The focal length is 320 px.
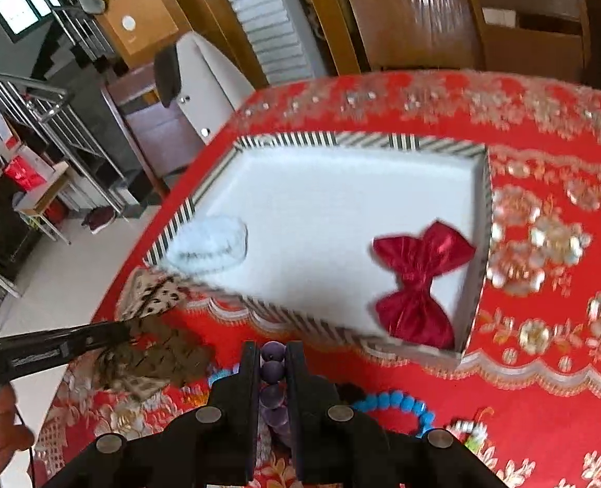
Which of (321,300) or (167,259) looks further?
(167,259)

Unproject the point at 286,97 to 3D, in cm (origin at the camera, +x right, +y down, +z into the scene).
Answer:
(-2.2, -28.5, 57.9)

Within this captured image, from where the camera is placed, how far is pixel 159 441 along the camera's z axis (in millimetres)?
63

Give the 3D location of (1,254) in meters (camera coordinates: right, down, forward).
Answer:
(-2.866, 0.030, 2.116)

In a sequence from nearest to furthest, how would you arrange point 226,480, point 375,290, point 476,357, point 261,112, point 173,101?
1. point 226,480
2. point 476,357
3. point 375,290
4. point 261,112
5. point 173,101

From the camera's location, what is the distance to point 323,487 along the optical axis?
6.85 inches

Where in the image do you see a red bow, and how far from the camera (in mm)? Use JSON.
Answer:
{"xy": [419, 280], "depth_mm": 234}

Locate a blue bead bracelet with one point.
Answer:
(393, 405)

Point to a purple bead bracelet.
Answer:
[274,374]

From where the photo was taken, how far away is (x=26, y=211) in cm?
191.2

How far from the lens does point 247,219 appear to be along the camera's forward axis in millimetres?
370

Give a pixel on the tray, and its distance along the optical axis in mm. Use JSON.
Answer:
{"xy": [314, 322], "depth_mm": 226}

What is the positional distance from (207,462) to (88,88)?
11.822ft

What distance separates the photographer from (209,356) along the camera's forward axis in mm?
258

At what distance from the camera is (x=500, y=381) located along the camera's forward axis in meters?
0.184

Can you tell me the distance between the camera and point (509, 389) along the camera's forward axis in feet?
0.583

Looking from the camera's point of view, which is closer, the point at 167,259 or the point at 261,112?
the point at 167,259

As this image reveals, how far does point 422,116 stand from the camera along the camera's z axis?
0.409 m

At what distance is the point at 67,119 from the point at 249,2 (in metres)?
1.536

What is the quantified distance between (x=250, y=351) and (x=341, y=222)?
22.8cm

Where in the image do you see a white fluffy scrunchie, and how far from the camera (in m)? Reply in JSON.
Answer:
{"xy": [210, 244], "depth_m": 0.318}

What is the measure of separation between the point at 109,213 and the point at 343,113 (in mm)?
2211
